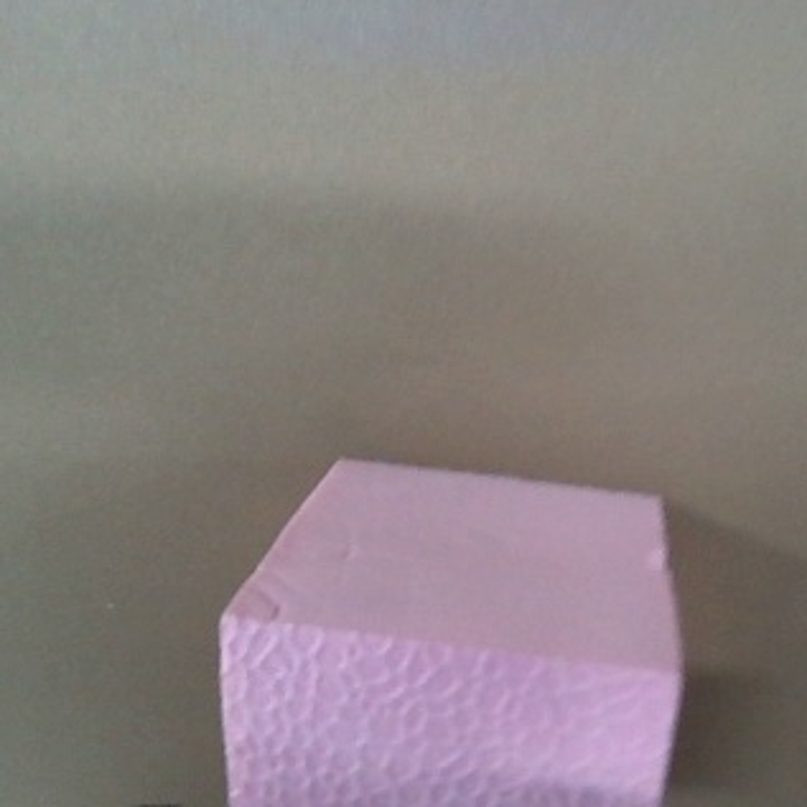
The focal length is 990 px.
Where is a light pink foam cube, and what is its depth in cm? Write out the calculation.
Pixel: (454, 724)
Opposite edges: (223, 696), (669, 759)
Apparent span = sqrt((669 - 223)**2 + (759 - 696)**2) = 450 px
Actual span ~ 5.6 cm
Distance = focal length * actual span / apparent span = 990 * 5.6 / 450 = 12.3 cm
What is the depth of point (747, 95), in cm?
15.1
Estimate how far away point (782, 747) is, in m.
0.20
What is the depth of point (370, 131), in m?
0.16
